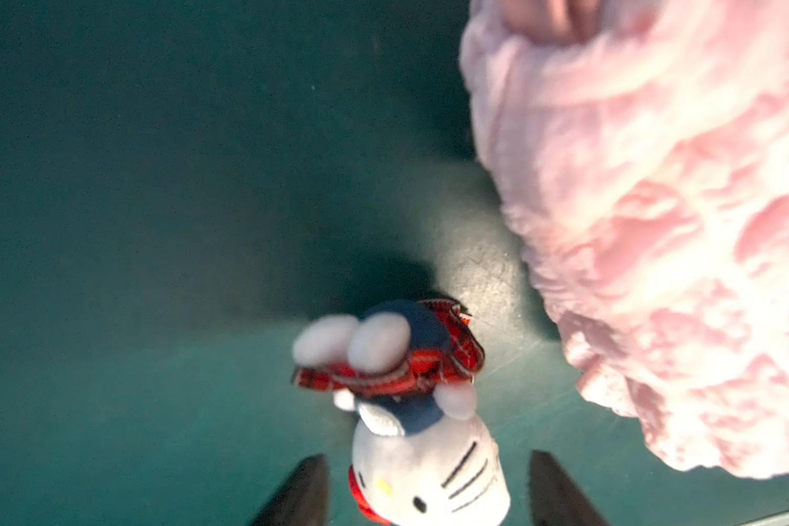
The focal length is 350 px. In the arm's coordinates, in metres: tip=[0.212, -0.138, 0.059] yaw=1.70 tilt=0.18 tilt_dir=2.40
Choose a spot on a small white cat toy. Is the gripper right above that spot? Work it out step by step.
Small white cat toy: at (406, 421)
Where the gripper would land: (425, 424)
Error right in the image ≈ -0.006 m
Error up in the image ≈ 0.001 m
Image right, in the arm's axes = (cos(yaw), sin(yaw)) = (cos(1.70), sin(1.70)) = (-0.129, 0.992)
Image up, in the arm's axes = (-sin(yaw), cos(yaw)) = (-0.992, -0.129)
Move = error right · image right + error up · image up = -0.006 · (-0.129, 0.992) + 0.001 · (-0.992, -0.129) = (0.000, -0.006) m
Target = tip + move = (0.212, -0.138) + (0.000, -0.006) = (0.212, -0.144) m
Length of the move = √(0.000² + (-0.006)²) = 0.006 m
Lined up (within 0.02 m)? 0.006 < 0.02, so yes
